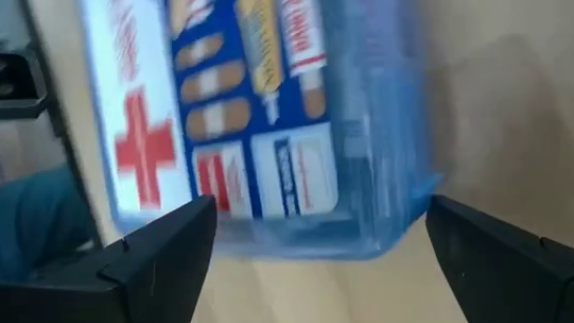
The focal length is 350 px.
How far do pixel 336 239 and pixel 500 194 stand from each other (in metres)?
0.052

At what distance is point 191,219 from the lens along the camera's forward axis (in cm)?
8.6

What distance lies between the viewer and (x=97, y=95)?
15.2cm

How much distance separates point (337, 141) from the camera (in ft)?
0.282

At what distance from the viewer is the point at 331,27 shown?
8.4 centimetres

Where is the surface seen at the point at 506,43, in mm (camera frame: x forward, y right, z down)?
(93, 61, -33)

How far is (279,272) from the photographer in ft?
0.511

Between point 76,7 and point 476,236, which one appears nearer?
point 476,236

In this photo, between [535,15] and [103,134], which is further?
[103,134]

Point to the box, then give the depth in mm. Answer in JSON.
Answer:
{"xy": [256, 103], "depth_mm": 98}

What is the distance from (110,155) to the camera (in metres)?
0.147

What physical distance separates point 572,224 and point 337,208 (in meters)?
0.065

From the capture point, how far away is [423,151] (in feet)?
0.342

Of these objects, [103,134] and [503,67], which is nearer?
[503,67]

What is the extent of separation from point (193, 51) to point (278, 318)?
12.2 centimetres

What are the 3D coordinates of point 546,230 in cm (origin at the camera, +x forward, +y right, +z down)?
(9.4, 7.3, 1.9)

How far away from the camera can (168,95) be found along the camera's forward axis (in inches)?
4.76

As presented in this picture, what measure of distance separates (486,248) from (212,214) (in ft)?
0.235
